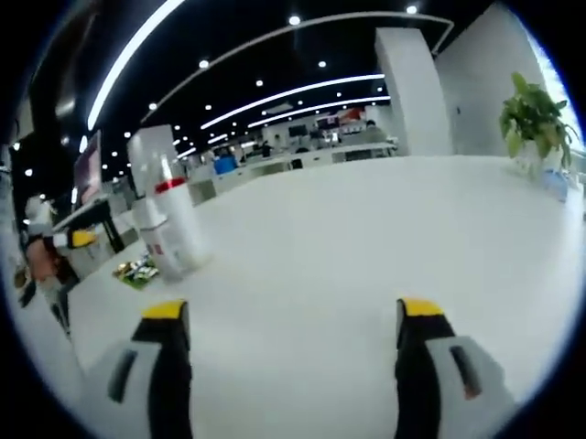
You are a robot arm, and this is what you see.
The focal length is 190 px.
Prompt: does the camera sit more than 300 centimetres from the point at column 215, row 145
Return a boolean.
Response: True

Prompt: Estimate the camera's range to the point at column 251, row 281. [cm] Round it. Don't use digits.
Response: Twenty centimetres.

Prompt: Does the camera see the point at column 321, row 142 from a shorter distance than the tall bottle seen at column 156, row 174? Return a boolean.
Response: False

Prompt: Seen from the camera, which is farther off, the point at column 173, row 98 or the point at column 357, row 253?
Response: The point at column 173, row 98.

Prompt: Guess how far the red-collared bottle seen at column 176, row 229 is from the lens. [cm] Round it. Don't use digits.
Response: Twenty-two centimetres.

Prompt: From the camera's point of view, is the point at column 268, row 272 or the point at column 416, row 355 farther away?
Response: The point at column 268, row 272.

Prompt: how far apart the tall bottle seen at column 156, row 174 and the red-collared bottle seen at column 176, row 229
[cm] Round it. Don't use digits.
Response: Eight centimetres.

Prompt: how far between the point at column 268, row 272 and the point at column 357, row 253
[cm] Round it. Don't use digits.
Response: Ten centimetres.

